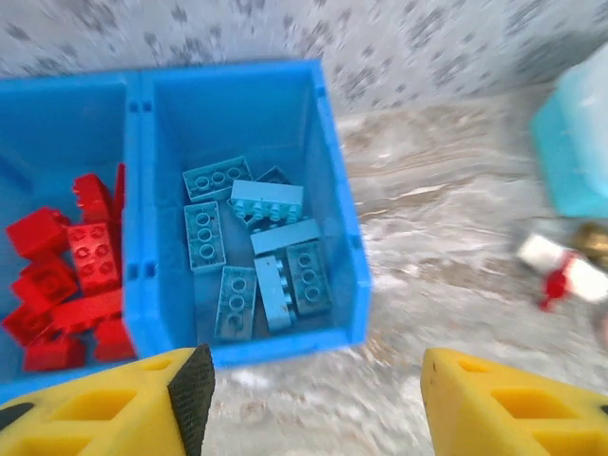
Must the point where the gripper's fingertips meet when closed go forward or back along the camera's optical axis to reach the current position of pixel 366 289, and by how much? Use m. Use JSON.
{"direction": "forward", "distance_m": 0.166}

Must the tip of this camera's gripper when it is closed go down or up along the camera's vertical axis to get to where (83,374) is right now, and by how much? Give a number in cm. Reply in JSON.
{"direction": "down", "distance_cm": 7.1}

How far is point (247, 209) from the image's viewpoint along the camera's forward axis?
34.3cm

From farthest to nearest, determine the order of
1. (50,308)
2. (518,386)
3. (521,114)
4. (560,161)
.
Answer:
(521,114) > (560,161) > (50,308) > (518,386)

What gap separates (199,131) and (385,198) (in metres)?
0.205

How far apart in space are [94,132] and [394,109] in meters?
0.329

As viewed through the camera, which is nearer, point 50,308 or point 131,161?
point 131,161

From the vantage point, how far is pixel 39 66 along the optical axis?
29.8cm

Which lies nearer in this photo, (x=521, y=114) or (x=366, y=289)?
(x=366, y=289)

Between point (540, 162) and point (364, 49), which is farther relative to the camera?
point (540, 162)

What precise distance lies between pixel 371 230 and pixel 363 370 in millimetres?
139

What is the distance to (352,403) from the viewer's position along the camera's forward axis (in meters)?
0.330

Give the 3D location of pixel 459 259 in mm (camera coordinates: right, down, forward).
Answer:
(158, 33, 389)

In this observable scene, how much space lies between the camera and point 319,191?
34.0 cm

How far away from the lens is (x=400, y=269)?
0.380 metres

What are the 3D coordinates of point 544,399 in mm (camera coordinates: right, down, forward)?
(43, 31, 67)

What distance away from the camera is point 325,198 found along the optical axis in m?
0.320

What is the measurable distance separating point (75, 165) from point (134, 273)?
210 mm

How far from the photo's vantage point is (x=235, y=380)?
1.078 feet

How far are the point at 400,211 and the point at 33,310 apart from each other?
34.9 cm

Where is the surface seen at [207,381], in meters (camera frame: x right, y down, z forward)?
(-0.025, 0.037, 0.091)

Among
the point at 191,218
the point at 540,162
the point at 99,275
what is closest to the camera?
the point at 99,275

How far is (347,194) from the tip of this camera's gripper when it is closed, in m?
0.198

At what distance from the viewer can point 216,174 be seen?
1.221 ft

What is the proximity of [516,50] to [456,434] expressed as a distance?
495 millimetres

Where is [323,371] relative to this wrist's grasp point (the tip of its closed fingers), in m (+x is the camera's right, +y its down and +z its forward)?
(0.012, 0.095, 0.245)

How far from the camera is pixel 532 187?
16.97 inches
